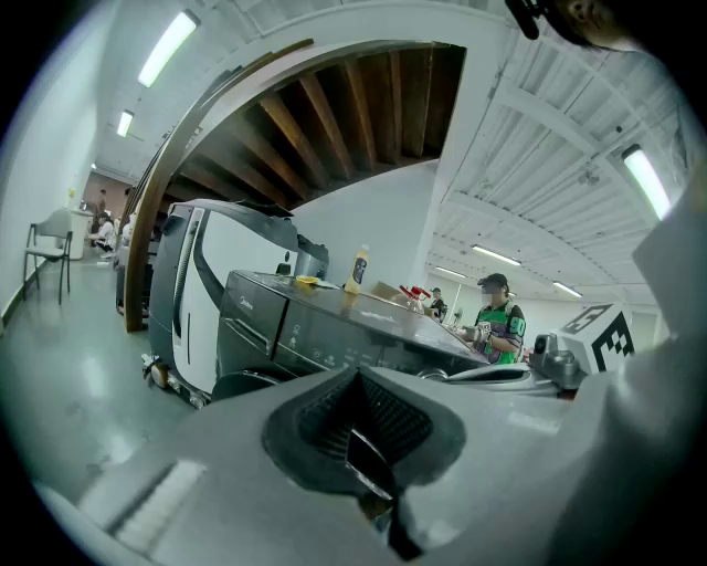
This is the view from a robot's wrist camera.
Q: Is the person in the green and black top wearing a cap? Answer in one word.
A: Yes
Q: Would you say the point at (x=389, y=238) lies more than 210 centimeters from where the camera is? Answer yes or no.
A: No
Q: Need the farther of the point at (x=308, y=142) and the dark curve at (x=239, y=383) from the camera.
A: The point at (x=308, y=142)
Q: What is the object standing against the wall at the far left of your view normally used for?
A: It is a chair, which is normally used for sitting on.
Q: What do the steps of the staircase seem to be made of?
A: The steps seem to be made of dark brown wood.
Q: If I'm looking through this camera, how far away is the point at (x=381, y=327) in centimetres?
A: Roughly 27.4 centimeters
